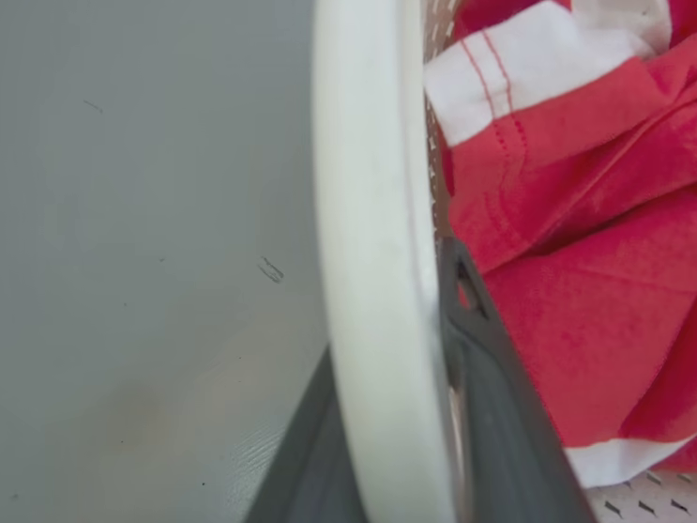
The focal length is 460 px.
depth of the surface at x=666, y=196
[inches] 4.0in or so.
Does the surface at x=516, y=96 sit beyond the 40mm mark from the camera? yep
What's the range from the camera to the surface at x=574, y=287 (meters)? The camera is 0.108m from the surface at x=574, y=287.
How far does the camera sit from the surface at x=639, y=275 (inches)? The depth is 4.0in.
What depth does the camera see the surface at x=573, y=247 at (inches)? About 4.3in from the camera.
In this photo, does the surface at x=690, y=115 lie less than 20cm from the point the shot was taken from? yep
